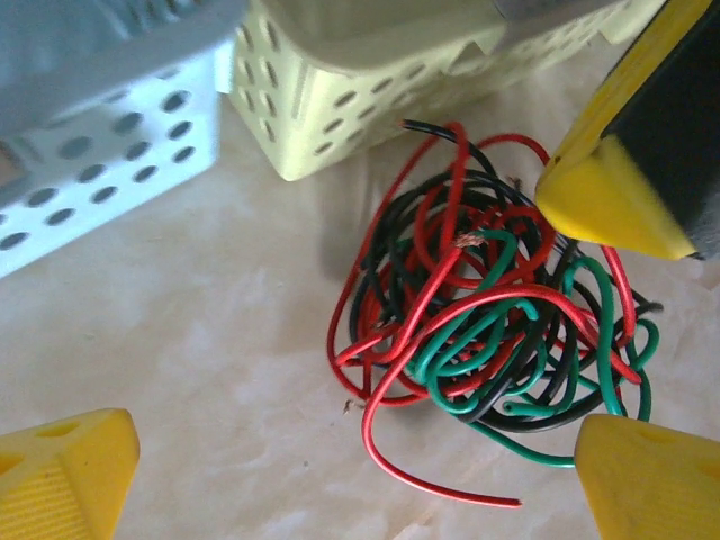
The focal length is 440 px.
Depth-wise, along the approach, the pale yellow basket located at (x=329, y=73) lies in front of the fingers by 2.3 inches.
Centering the claw on the pale yellow basket located at (x=329, y=73) means moving it 0.3 inches left and 2.7 inches up.
